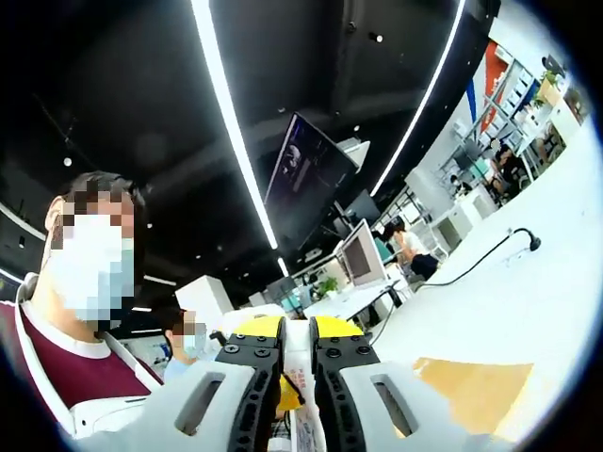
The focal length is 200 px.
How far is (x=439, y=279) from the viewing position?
59.9 cm

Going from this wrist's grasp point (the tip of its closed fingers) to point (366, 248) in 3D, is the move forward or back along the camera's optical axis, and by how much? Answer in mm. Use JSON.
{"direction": "forward", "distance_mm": 597}

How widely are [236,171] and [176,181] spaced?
87.8cm

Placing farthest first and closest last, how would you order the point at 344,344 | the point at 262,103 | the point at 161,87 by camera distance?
the point at 262,103, the point at 161,87, the point at 344,344

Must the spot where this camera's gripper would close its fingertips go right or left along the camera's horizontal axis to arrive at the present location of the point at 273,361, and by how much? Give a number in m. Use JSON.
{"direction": "left", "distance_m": 0.022}

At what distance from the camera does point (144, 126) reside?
146.2cm

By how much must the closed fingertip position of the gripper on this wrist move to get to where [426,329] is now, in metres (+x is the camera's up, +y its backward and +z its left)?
(-0.186, -0.225, -0.290)

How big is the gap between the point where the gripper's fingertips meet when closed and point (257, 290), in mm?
5623

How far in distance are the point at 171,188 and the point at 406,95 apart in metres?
4.37

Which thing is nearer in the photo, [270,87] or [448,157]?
[270,87]

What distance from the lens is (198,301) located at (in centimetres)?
368.1

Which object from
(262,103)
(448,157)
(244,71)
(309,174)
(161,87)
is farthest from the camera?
(448,157)

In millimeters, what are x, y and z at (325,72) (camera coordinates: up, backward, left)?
(2060, -2029, -355)

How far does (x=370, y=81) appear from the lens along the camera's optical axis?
233.4 centimetres

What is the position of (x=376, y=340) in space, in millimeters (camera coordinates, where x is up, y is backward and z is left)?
(-339, -492, -232)

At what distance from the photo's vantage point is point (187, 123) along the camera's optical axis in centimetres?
176.2

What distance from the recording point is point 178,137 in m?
1.84

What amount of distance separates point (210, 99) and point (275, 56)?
34.75 inches

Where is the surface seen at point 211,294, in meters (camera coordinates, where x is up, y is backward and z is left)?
(-1.415, -3.733, 1.836)

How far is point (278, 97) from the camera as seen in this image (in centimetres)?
215.3

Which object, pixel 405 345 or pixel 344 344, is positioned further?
pixel 405 345

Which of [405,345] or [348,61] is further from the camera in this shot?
[348,61]

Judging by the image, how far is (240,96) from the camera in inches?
75.16

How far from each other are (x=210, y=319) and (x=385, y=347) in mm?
4069

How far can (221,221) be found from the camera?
3.42 m

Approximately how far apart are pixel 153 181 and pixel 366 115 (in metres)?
3.54

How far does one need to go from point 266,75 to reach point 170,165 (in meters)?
1.61
